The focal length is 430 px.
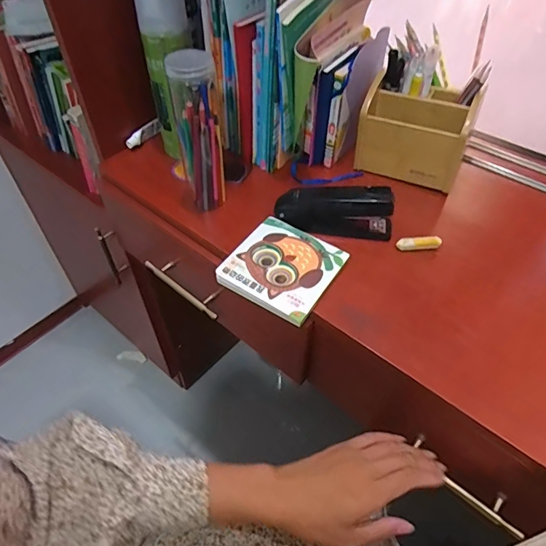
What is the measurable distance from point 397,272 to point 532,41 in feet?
5.521

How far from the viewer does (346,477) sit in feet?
1.377

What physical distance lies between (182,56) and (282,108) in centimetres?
15.8

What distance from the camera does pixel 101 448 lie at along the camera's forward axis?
38.1 cm

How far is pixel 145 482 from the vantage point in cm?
38.7

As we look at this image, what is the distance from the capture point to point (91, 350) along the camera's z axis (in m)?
1.308

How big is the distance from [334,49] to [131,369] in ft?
3.509

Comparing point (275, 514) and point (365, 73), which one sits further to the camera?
point (365, 73)

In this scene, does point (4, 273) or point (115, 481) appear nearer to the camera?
point (115, 481)

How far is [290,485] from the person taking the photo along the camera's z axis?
0.417 m

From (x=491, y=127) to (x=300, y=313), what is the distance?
5.976ft

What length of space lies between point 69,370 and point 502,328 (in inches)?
47.11

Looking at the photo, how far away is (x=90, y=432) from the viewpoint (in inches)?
15.43

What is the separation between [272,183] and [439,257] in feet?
0.901

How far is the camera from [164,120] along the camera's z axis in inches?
25.14

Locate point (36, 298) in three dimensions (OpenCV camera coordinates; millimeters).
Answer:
(-837, 89, 1518)

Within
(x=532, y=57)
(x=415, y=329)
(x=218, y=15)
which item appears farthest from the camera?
(x=532, y=57)

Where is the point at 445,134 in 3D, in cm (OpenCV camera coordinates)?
(23.2, -18.6, 57.5)

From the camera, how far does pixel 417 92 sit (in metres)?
0.601

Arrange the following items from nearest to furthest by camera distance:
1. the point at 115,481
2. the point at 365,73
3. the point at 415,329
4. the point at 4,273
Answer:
1. the point at 115,481
2. the point at 415,329
3. the point at 365,73
4. the point at 4,273

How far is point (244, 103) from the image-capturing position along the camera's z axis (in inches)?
24.35

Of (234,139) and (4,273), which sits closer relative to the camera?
(234,139)

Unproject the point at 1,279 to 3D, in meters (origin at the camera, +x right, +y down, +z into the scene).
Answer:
(-0.882, 0.022, 1.389)
